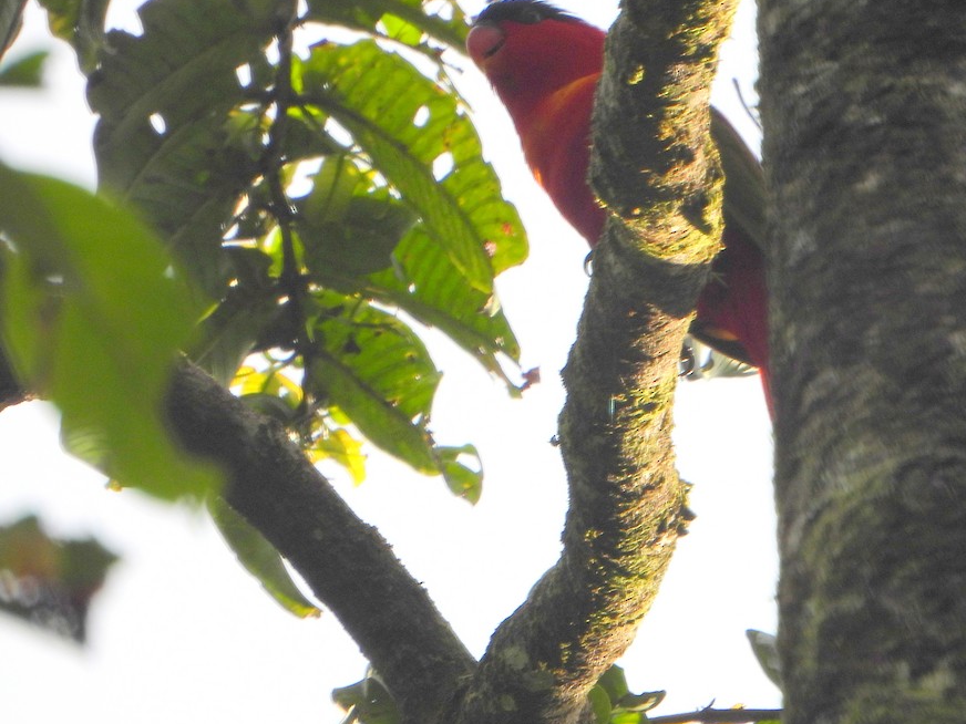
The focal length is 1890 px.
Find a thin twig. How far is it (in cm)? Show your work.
Position in the image: (717, 716)
Opposite edges: (646, 722), (782, 712)
Size in the image = √((782 - 646)² + (722 - 712)²) = 136 px
Physical size ≈ 5.0 cm
Depth = focal length × physical size / size in the image = 1890 × 5.0 / 136 = 69.5 cm
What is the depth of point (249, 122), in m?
0.717
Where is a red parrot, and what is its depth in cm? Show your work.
Position in the image: (558, 157)
Opposite edges: (483, 13), (770, 400)
Size in the image = √((770 - 483)² + (400 - 13)²) = 482 px
Physical size ≈ 23.4 cm
Depth = focal length × physical size / size in the image = 1890 × 23.4 / 482 = 91.8 cm
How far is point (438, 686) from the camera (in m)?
0.682
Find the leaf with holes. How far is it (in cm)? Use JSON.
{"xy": [181, 120], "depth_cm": 68.8}
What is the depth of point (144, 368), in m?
0.336
